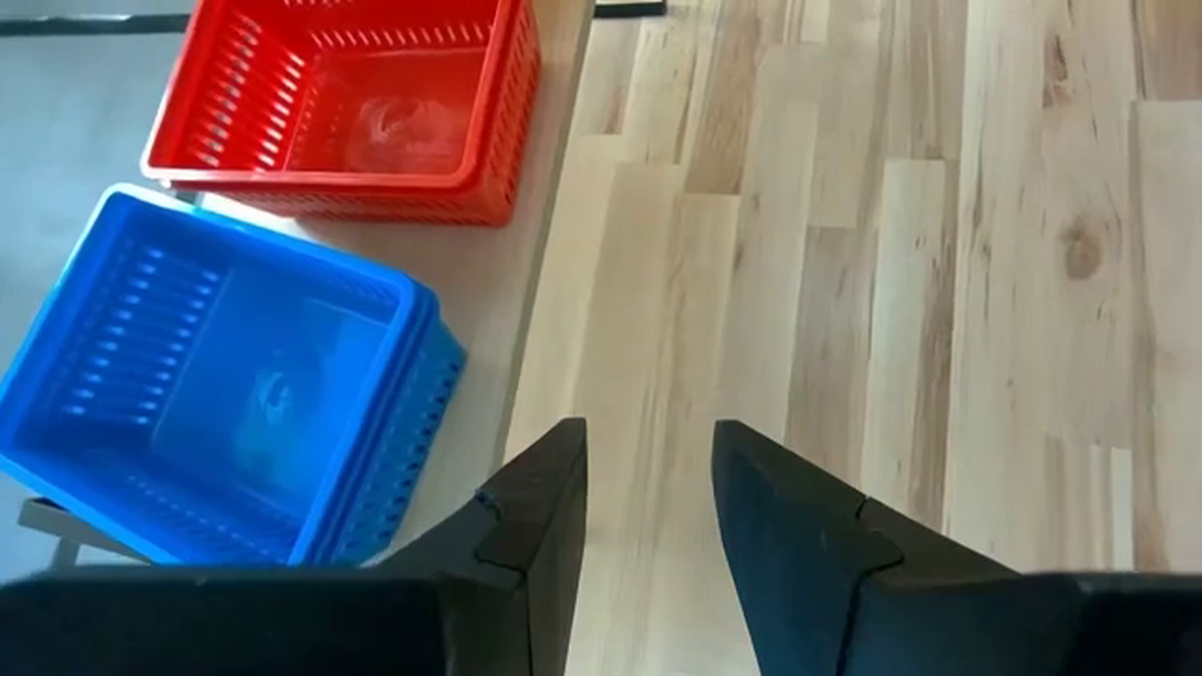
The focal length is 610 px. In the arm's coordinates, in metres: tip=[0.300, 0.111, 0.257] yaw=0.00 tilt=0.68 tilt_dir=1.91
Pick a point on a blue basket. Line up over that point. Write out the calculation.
Blue basket: pixel (228, 387)
Spot straight below the gripper: (743, 501)
Gap right in the picture ≈ -0.219 m
Gap up in the picture ≈ 0.046 m
Picture right, in the arm's axes = (cos(yaw), sin(yaw)) = (cos(0.00), sin(0.00)) = (1.000, 0.000)
Picture up, in the arm's axes = (-sin(yaw), cos(yaw)) = (0.000, 1.000)
Move = gap right · picture right + gap up · picture up = -0.219 · (1.000, 0.000) + 0.046 · (0.000, 1.000) = (-0.219, 0.046) m
Goal = tip + move = (0.300, 0.111) + (-0.219, 0.046) = (0.081, 0.157) m
Length of the move = √((-0.219)² + 0.046²) = 0.224 m
Already lined up (within 0.02 m)? 0.224 ≥ 0.02, so no
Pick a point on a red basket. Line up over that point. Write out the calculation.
Red basket: pixel (344, 113)
Spot straight below the gripper: (743, 501)
Gap right in the picture ≈ -0.179 m
Gap up in the picture ≈ 0.188 m
Picture right, in the arm's axes = (cos(yaw), sin(yaw)) = (cos(0.00), sin(0.00)) = (1.000, 0.000)
Picture up, in the arm's axes = (-sin(yaw), cos(yaw)) = (0.000, 1.000)
Move = gap right · picture right + gap up · picture up = -0.179 · (1.000, 0.000) + 0.188 · (0.000, 1.000) = (-0.179, 0.188) m
Goal = tip + move = (0.300, 0.111) + (-0.179, 0.188) = (0.121, 0.299) m
Length of the move = √((-0.179)² + 0.188²) = 0.260 m
Already lined up (within 0.02 m)? 0.260 ≥ 0.02, so no
